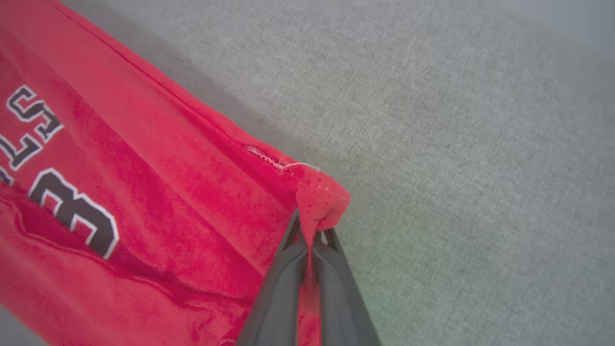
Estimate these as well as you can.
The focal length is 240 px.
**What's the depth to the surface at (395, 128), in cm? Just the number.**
15.0

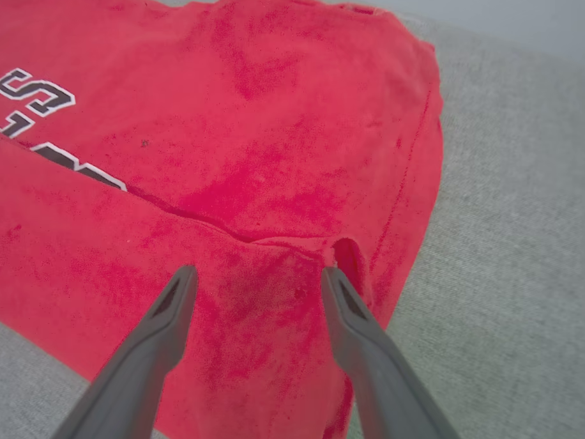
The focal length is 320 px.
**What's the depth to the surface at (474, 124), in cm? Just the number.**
19.0

